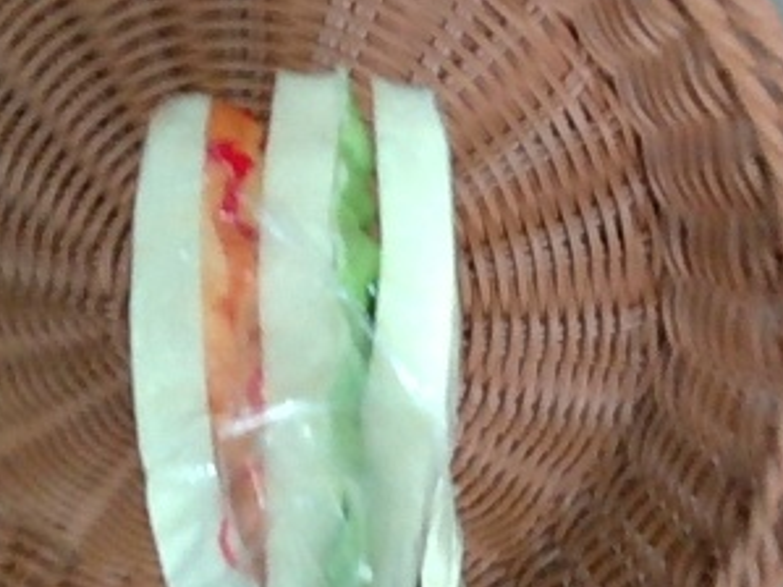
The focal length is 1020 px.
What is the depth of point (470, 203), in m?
0.26
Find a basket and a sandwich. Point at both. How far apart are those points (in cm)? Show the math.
Basket: at (655, 276), depth ≈ 26.5 cm
Sandwich: at (299, 381), depth ≈ 12.9 cm
Gap across the image ≈ 7.3 cm
Depth gap = 26.5 − 12.9 = 13.6 cm
Distance = √(gap across the image² + depth gap²) = √(7.3² + 13.6²) = 15.4 cm
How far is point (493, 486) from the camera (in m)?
0.29
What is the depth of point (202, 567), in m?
0.12
